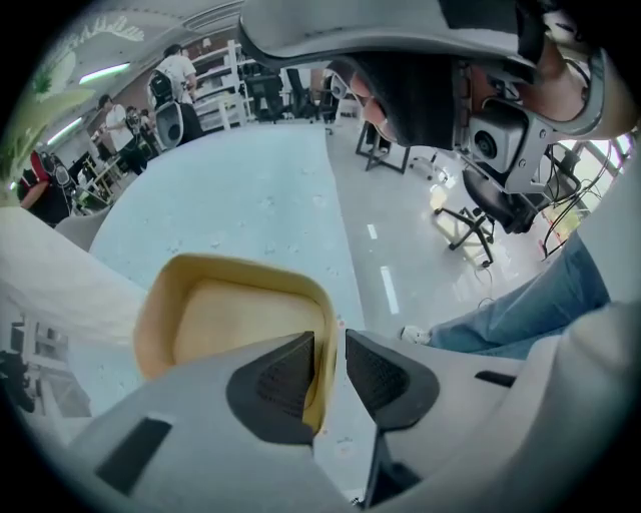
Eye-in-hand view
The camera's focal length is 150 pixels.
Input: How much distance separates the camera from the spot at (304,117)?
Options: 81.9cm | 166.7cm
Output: 166.7cm
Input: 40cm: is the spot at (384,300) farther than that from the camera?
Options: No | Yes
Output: Yes
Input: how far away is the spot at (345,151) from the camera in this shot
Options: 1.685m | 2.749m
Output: 1.685m
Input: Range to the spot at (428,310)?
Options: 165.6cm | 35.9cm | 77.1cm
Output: 77.1cm
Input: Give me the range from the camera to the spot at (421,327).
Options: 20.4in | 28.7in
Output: 28.7in
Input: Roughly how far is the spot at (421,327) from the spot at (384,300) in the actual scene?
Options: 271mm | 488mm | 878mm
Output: 271mm
